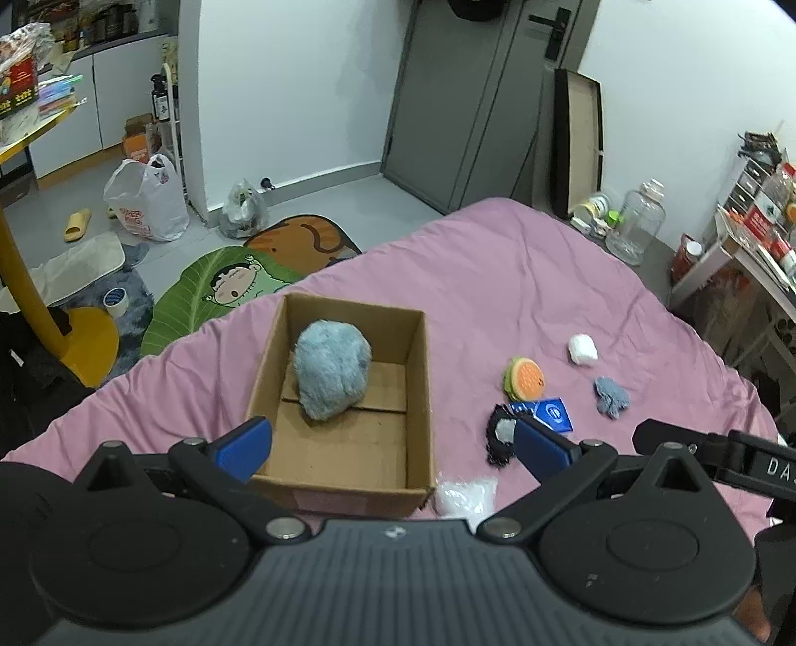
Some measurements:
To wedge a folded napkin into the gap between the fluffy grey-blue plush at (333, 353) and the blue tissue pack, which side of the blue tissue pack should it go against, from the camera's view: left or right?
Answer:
left
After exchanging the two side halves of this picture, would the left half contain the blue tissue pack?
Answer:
yes
